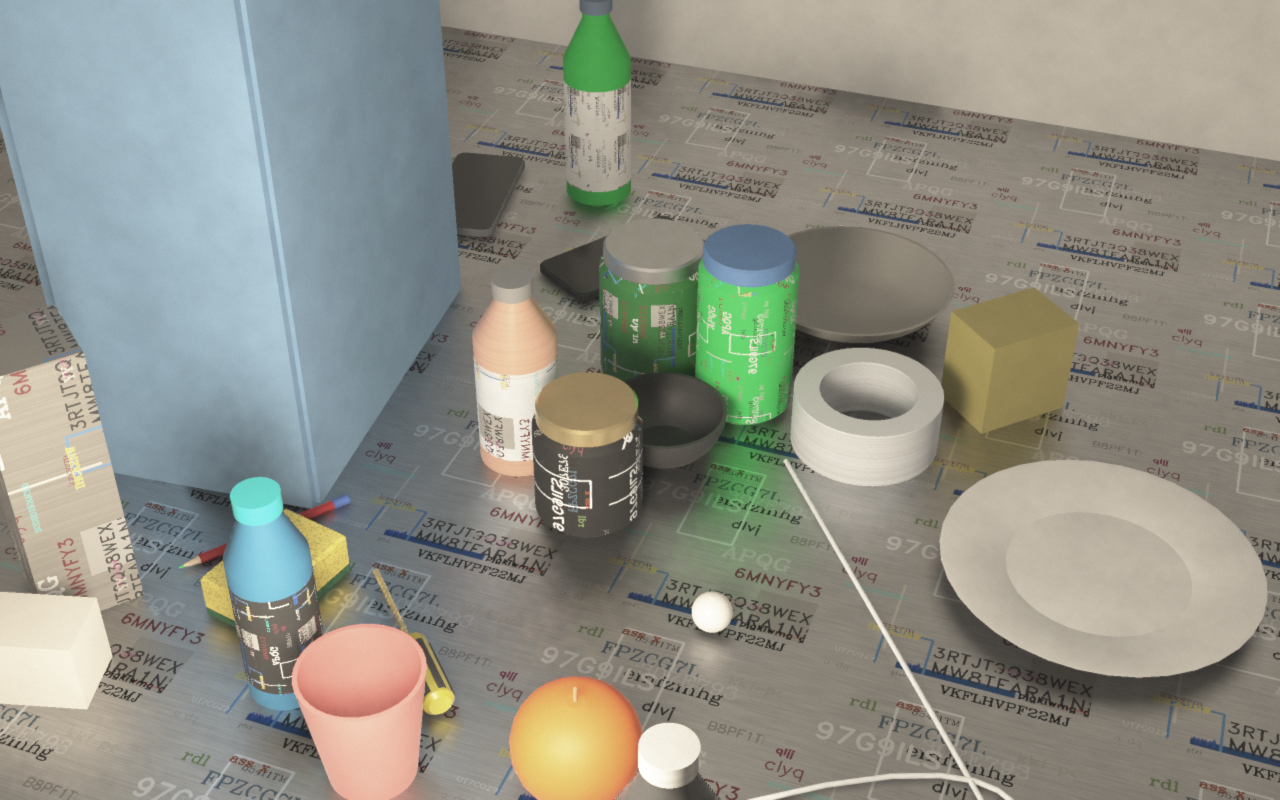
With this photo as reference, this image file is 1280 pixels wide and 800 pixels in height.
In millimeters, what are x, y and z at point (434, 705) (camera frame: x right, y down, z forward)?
(-132, 196, 1050)

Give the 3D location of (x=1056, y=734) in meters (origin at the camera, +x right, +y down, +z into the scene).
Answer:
(0.267, 0.215, 1.048)

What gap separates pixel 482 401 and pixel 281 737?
0.303 meters

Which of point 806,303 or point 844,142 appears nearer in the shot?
point 806,303

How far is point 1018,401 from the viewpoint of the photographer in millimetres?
1297

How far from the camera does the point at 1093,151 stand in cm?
167.6

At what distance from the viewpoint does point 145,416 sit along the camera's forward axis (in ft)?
3.979

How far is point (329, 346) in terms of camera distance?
47.17 inches

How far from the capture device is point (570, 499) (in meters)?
1.171

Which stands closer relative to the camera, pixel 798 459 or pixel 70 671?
pixel 70 671

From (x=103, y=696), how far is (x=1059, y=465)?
70.9 centimetres

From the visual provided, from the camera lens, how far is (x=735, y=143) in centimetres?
168.9

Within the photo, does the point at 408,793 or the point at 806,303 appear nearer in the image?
the point at 408,793

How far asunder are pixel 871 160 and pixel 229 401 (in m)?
0.757

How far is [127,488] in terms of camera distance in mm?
1243

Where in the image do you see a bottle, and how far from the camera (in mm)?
(597, 109), 1524 mm

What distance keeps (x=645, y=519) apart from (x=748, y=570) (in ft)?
0.303

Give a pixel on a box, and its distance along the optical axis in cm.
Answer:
(59, 467), 105.8 cm

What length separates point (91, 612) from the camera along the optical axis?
3.487 feet
